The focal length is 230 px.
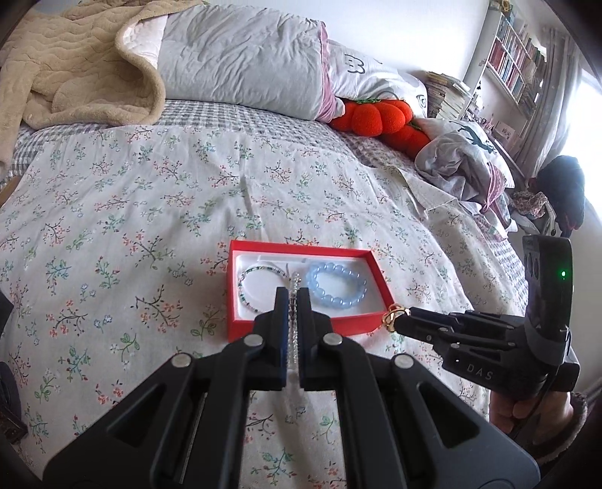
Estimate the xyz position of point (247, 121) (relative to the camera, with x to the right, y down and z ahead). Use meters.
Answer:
(-0.115, -0.304, 0.549)

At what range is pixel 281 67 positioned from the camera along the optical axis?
571 mm

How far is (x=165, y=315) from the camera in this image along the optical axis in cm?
20.6

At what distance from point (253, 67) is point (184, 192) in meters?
0.48

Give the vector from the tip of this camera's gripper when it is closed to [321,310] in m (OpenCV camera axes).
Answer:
(0.032, 0.041, 0.099)

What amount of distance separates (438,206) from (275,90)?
0.58 metres

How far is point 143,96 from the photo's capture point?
40.2 centimetres

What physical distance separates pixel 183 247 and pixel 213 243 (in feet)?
0.13

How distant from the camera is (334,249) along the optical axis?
27.1 centimetres

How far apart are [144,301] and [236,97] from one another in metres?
0.65

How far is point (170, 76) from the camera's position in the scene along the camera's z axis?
19.58 inches

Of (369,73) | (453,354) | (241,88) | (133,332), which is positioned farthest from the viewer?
(369,73)

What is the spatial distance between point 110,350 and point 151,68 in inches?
21.73

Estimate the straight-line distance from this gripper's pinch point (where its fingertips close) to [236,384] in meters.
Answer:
0.08

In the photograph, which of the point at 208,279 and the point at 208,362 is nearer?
the point at 208,362

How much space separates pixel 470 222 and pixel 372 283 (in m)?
0.46

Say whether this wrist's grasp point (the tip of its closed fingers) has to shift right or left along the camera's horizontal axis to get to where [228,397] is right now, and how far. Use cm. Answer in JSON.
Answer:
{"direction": "left", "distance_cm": 1.6}

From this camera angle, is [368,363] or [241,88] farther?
[241,88]

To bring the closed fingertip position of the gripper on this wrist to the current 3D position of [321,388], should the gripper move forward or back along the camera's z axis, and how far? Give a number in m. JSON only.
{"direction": "back", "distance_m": 0.064}

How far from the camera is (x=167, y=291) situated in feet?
0.74

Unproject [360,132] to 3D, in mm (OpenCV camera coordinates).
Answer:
(262, -393, 784)

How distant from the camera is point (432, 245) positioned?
1.444 feet

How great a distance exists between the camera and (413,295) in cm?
32.7

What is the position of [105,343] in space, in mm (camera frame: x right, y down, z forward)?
(-185, 107, 157)

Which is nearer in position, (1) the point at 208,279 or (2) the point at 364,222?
(1) the point at 208,279

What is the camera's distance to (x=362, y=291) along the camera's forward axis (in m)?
0.25

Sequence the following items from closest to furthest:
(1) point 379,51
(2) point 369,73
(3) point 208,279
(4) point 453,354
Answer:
(4) point 453,354 < (3) point 208,279 < (2) point 369,73 < (1) point 379,51
